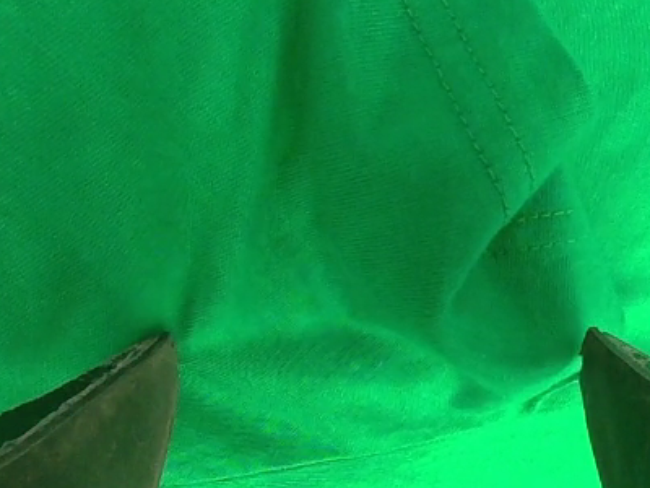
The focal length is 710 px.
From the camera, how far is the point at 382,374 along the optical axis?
16.6 cm

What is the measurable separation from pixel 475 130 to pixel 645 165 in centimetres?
5.3

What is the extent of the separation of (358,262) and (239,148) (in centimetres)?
3.6

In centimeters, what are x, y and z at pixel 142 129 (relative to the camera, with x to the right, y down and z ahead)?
(-3.2, -2.0, 12.9)

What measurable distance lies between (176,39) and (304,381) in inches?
3.16

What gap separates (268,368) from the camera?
16.0cm

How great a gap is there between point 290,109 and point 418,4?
0.101 feet

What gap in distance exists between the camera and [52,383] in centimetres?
14.6

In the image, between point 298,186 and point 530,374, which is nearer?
point 298,186

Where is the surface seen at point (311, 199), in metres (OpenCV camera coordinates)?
(-0.002, -0.009, 0.144)

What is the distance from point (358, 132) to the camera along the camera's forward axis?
0.14 meters

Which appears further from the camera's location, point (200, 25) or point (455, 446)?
point (455, 446)

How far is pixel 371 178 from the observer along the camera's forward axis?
5.67 inches

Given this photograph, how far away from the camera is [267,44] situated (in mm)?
128

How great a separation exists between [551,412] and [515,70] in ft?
0.33

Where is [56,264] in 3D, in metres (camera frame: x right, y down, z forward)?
(-0.050, 0.004, 0.136)

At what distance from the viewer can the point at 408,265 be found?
0.15 meters

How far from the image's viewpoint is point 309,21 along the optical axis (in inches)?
5.05

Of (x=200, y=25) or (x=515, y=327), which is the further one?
(x=515, y=327)

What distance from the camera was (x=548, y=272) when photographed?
0.17 metres

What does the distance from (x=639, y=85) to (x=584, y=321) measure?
5.9 cm
